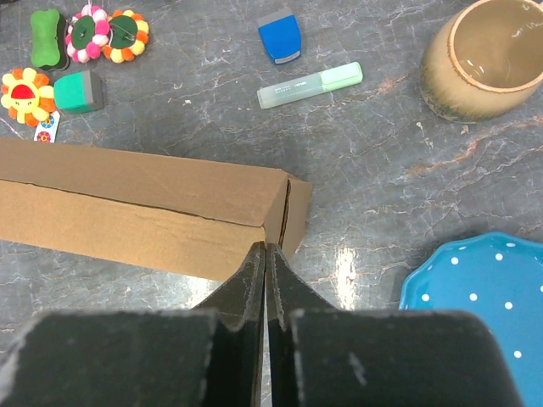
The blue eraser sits 0.31 meters from the gripper's fingertips.
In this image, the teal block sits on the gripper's left.
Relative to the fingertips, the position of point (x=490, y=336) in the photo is lower.
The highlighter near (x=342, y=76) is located 0.28 meters from the end effector's fingertips.
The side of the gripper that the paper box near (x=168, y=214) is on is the left.
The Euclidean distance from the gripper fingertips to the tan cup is 0.34 meters.
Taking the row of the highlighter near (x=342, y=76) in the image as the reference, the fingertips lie below it.
